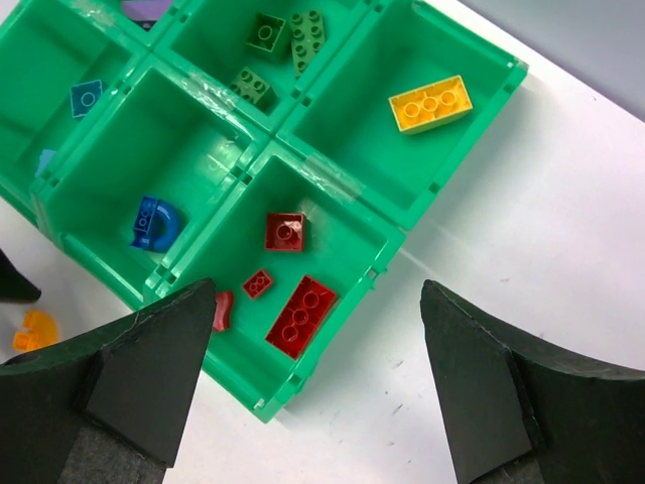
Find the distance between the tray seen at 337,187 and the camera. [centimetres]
I'd estimate 27.8 centimetres.

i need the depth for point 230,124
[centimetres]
29.4 centimetres or so.

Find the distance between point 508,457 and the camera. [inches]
The camera is 3.0 inches from point 508,457.

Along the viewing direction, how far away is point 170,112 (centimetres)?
Around 34.4 centimetres.

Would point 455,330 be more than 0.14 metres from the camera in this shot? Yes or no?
No

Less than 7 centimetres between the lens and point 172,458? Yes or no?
No

